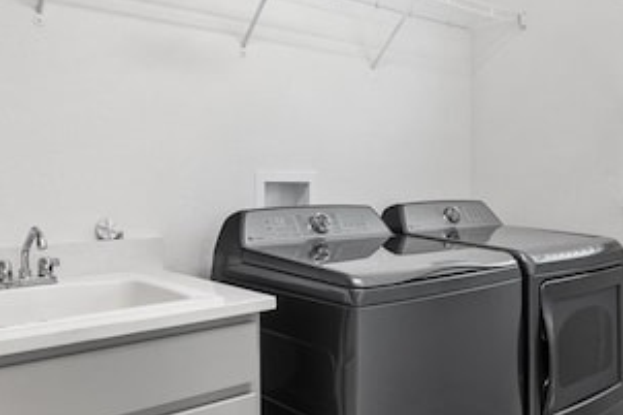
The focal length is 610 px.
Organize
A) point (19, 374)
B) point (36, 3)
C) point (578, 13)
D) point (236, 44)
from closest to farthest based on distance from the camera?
point (19, 374), point (36, 3), point (236, 44), point (578, 13)

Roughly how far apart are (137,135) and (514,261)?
48.6 inches

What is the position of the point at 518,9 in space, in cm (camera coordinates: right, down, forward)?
(94, -90, 277)

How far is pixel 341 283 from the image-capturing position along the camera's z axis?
1498mm

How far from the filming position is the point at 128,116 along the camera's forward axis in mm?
1905

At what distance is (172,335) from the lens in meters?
1.34

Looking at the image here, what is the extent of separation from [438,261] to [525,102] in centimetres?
133

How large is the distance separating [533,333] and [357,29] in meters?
1.37

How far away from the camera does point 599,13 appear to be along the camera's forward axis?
8.20 feet

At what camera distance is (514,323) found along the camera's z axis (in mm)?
1850

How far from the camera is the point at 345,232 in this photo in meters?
2.19

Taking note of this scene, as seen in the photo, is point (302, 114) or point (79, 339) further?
point (302, 114)

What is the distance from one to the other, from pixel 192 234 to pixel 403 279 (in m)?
0.80

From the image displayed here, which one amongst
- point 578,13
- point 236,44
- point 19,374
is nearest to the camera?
point 19,374

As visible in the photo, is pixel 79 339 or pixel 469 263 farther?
pixel 469 263

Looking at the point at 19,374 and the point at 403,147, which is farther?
the point at 403,147

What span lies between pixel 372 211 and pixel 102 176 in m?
0.99

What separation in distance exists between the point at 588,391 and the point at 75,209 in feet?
5.81

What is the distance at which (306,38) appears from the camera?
2.35 m

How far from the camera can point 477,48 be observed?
117 inches

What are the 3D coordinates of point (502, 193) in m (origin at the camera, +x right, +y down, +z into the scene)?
(0.90, -0.07, 2.88)

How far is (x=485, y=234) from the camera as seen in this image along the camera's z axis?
238cm

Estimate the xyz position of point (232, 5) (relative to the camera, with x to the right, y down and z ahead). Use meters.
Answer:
(-0.28, -0.70, 2.13)
